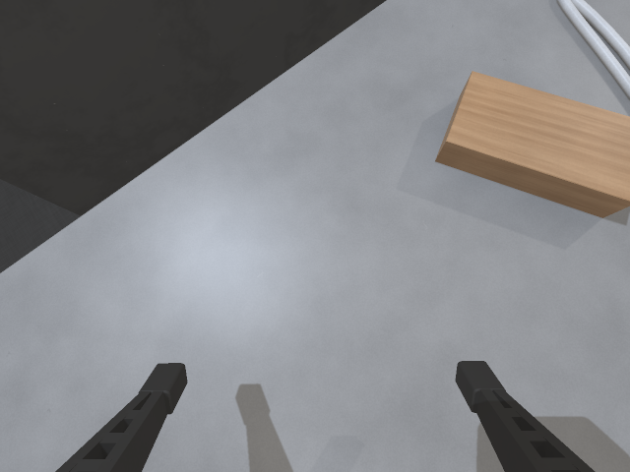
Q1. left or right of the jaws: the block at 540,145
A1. In this image, the block at 540,145 sits on the gripper's right.

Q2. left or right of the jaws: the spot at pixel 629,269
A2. In this image, the spot at pixel 629,269 sits on the gripper's right.

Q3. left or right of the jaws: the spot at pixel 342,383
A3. In this image, the spot at pixel 342,383 sits on the gripper's right.

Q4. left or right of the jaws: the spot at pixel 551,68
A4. In this image, the spot at pixel 551,68 sits on the gripper's right.

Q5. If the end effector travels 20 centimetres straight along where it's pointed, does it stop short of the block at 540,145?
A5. no

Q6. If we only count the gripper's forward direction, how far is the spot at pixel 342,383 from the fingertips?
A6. The remaining forward travel before the fingers are even with the spot at pixel 342,383 is 3.2 centimetres.

